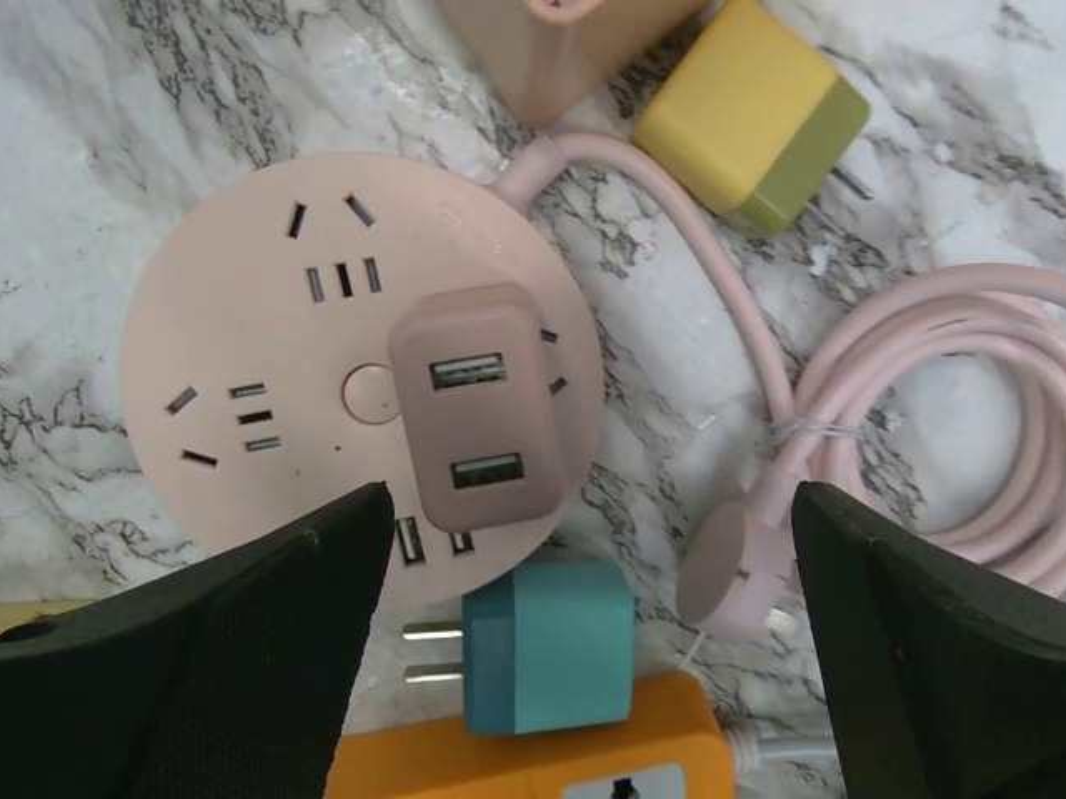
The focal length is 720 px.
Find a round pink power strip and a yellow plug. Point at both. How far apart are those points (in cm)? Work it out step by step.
Round pink power strip: at (300, 262), depth ≈ 15.8 cm
Yellow plug: at (755, 115), depth ≈ 17.0 cm
Gap across the image ≈ 10.9 cm
Depth gap = 17.0 - 15.8 = 1.2 cm
Total distance = √(gap across the image² + depth gap²) = √(10.9² + 1.2²) = 11.0 cm
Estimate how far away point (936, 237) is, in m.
0.21
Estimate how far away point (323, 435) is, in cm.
16.6
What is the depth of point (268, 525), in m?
0.17
